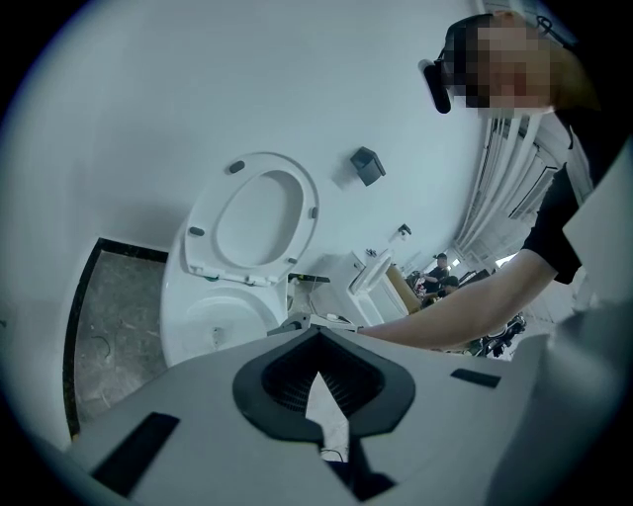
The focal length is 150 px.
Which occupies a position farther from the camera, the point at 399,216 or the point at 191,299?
the point at 399,216

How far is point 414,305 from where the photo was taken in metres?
1.94

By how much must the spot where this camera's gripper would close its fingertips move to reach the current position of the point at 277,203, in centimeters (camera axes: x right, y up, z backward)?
(-12.7, 20.4, -33.1)

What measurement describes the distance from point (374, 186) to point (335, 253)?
0.68 m

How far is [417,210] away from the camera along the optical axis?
1461mm

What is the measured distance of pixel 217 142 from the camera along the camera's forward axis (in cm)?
43.7

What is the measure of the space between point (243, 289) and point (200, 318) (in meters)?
0.19

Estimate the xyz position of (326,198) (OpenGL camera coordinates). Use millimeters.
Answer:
(66, 326, -874)

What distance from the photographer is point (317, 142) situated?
23.85 inches

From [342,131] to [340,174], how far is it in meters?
0.23

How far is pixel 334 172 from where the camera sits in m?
0.76

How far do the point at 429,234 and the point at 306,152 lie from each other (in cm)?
257.9

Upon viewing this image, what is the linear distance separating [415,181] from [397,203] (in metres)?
0.26

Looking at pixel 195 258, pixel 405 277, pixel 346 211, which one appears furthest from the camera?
pixel 405 277

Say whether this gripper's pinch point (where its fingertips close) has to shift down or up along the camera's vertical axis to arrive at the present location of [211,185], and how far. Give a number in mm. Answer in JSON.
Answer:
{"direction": "up", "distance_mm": 211}

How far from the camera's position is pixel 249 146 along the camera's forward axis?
0.51 meters

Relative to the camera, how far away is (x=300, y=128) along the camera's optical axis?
53.2 cm

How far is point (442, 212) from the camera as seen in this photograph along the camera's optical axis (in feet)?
5.98

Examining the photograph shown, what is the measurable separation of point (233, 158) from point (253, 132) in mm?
308

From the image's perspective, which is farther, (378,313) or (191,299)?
(378,313)

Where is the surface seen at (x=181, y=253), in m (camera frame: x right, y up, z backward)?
(-0.370, -0.005, -0.329)

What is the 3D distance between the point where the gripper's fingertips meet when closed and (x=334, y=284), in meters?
1.19

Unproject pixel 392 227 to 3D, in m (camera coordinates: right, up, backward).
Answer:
(0.811, 0.254, -1.479)

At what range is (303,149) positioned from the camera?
23.92 inches

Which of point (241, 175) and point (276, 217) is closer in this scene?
point (241, 175)

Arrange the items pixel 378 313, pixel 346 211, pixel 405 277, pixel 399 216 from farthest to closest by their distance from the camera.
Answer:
pixel 405 277 > pixel 399 216 > pixel 378 313 > pixel 346 211

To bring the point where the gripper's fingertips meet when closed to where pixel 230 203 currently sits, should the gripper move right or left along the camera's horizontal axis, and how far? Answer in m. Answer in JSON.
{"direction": "left", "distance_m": 0.230}
